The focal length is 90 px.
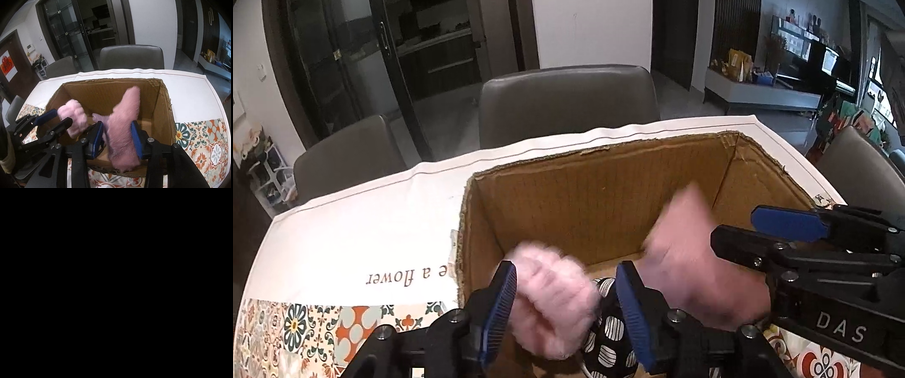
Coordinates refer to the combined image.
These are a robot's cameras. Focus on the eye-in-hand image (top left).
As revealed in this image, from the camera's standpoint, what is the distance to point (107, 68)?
50.0cm

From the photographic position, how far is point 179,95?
0.284 m

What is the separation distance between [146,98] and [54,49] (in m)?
1.944

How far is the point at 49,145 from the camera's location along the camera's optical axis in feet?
0.250

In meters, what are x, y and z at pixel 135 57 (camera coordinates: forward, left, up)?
(0.431, -0.100, 0.221)

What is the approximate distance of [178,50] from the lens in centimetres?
217.2

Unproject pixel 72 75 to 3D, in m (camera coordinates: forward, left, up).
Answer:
(0.539, 0.308, 0.169)

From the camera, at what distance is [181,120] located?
224 millimetres

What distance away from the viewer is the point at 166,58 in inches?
40.99

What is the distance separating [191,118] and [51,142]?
1.173 ft

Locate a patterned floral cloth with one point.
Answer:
(209, 141)

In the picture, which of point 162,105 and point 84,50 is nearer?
point 162,105

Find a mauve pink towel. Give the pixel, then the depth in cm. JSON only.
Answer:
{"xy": [123, 130], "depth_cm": 12.0}

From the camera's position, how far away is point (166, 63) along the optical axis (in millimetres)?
1105

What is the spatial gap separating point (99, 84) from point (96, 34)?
10.868 ft

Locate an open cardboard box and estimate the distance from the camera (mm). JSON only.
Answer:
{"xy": [164, 110], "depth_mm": 122}

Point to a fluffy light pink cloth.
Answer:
(73, 117)

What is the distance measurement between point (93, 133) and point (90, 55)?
1.551 m

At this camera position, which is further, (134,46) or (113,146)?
(134,46)

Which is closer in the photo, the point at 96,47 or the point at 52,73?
the point at 52,73

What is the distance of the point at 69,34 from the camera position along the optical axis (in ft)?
3.416
